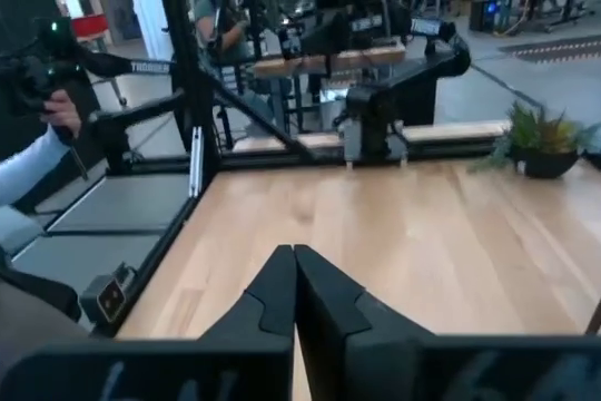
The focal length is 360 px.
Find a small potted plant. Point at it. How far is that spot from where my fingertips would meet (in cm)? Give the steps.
Where the fingertips would meet: pixel (301, 261), depth ≈ 10.9 cm
Small potted plant: pixel (544, 144), depth ≈ 57.9 cm
Forward = object depth - fingertip depth = 57.9 - 10.9 = 47.0 cm
Right of the fingertips ≈ 44.1 cm
Down from the fingertips ≈ -10.8 cm
Total distance = √(forward² + right² + down²) = √(47.0² + 44.1² + (-10.8)²) = 65.3 cm
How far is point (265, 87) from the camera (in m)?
2.087
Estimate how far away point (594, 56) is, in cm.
335.4
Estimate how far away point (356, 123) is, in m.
0.727
